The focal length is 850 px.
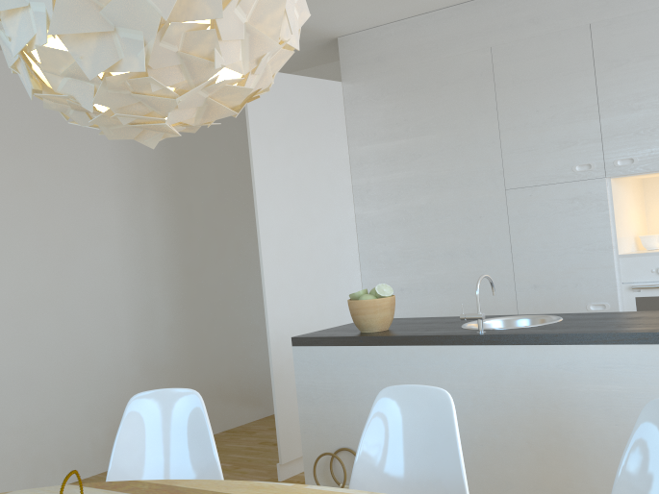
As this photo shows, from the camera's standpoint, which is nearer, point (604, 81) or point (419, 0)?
point (604, 81)

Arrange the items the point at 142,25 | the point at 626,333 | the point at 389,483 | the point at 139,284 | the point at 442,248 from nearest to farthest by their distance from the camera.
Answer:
the point at 142,25, the point at 389,483, the point at 626,333, the point at 442,248, the point at 139,284

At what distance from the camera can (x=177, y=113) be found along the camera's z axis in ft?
5.26

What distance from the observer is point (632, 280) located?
4610 millimetres

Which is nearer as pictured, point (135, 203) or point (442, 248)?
point (442, 248)

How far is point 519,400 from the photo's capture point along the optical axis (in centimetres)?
308

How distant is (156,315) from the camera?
6011 mm

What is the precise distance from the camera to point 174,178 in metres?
6.24

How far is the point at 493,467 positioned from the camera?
3.16 metres

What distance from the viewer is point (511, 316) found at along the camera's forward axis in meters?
3.63

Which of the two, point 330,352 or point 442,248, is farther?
point 442,248

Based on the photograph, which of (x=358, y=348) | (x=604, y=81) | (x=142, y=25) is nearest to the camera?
(x=142, y=25)

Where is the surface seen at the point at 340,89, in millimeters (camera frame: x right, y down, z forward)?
(71, -1047, 5641)

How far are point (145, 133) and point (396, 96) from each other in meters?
3.88

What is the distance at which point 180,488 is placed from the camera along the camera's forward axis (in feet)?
7.58

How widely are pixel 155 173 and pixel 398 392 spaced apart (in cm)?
394

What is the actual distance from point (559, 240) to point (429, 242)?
853 mm

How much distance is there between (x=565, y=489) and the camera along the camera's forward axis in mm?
3001

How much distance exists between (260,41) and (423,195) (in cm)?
384

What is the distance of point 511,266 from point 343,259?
3.64ft

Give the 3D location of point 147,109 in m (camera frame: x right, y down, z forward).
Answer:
(-0.34, -0.26, 1.58)

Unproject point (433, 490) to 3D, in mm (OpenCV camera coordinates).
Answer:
(296, 693, 2437)

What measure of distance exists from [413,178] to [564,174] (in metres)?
1.00
